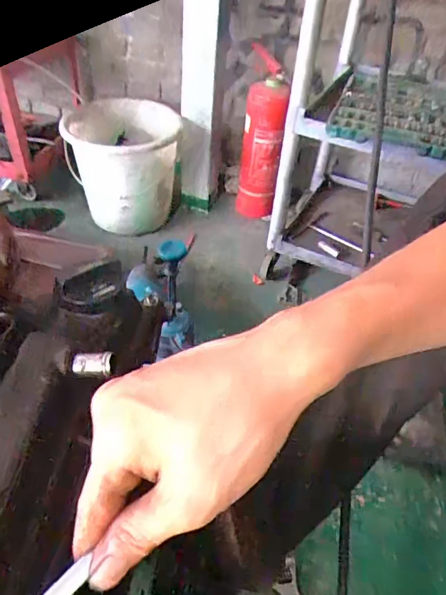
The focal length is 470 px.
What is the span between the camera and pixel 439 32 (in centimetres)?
162.5

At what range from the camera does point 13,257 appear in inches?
50.21

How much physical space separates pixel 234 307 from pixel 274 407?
46.88 inches

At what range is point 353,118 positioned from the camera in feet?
3.557

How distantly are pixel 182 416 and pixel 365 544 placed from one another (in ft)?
2.663

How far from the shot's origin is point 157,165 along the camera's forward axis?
4.344 feet

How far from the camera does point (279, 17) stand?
4.757 ft

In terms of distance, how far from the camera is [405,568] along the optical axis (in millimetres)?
815

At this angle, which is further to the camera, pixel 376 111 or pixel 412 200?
pixel 412 200

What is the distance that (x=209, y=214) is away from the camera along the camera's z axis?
1.600 m

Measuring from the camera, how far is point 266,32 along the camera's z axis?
1.433 meters

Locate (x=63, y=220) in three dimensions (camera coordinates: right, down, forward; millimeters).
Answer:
(-498, -242, 1481)

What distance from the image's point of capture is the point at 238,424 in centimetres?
18.4

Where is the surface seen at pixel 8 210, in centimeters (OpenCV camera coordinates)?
(-65.5, -26.6, 144.4)

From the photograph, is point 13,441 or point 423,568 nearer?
point 13,441

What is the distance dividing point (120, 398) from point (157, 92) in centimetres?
154.6

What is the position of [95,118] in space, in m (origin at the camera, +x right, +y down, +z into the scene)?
(-0.400, -0.561, 1.487)

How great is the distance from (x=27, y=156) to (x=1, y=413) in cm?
132.9

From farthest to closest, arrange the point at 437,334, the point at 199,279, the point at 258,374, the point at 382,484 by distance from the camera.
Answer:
the point at 199,279
the point at 382,484
the point at 437,334
the point at 258,374

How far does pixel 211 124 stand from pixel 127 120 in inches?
10.34

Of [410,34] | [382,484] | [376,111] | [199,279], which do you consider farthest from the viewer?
[410,34]

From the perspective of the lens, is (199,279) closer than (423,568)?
No

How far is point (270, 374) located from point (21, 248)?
121.9 centimetres
